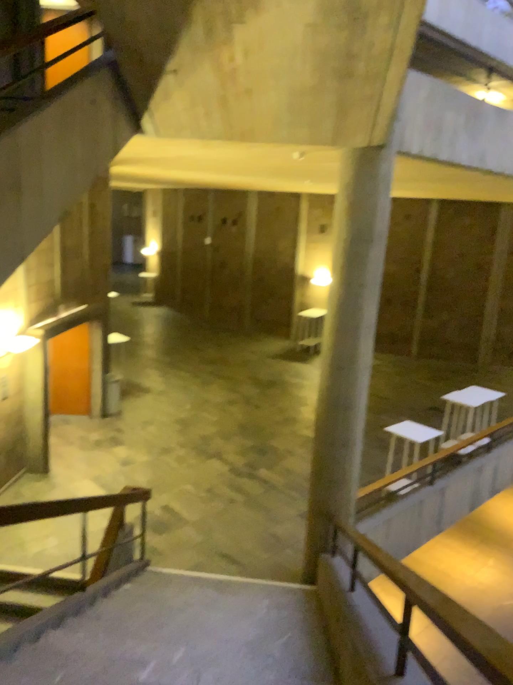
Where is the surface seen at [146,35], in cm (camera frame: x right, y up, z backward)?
(-80, 221, -422)

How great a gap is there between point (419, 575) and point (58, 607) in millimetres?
2802

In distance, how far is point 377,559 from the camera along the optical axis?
2.62 meters

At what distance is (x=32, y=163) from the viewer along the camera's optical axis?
11.7 ft

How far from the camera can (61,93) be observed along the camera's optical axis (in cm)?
392

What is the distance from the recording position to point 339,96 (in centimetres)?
468

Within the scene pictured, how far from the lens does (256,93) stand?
482 centimetres

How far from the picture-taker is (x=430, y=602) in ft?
5.96

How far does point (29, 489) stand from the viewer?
13.8ft

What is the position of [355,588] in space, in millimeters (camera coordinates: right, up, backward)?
(623, -1580, -3574)

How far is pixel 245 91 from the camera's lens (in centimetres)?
480

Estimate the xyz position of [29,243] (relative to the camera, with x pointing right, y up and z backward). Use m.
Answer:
(-1.43, 0.58, -3.62)

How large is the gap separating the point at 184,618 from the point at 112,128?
12.8 feet

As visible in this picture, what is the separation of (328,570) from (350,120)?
3.68 metres

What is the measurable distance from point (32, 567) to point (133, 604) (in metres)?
0.94

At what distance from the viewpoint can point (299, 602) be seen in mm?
4902
